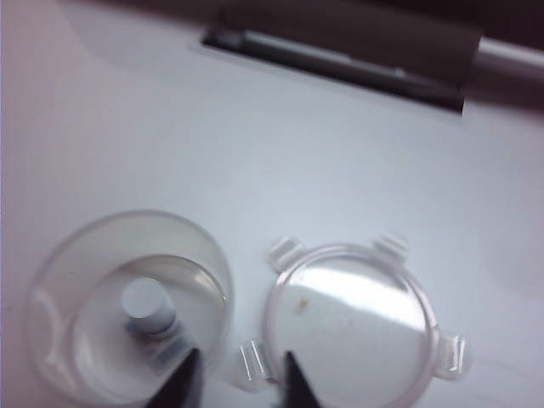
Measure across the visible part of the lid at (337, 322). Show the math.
Actual size ≈ 15.8 cm
Opposite edges: (264, 324), (434, 320)
Size in the image = √((434 - 264)² + (324 - 320)²) = 170 px
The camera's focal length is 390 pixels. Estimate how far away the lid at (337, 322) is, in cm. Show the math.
Distance from the camera = focal length · actual size / size in the image = 390 · 15.8 / 170 = 36.2 cm
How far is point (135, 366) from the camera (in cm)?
33.6
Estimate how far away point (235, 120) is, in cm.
48.7
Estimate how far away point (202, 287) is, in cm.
37.3
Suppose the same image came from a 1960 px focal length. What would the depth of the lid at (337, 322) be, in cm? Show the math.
Distance from the camera = focal length · actual size / size in the image = 1960 · 15.8 / 170 = 182.2 cm
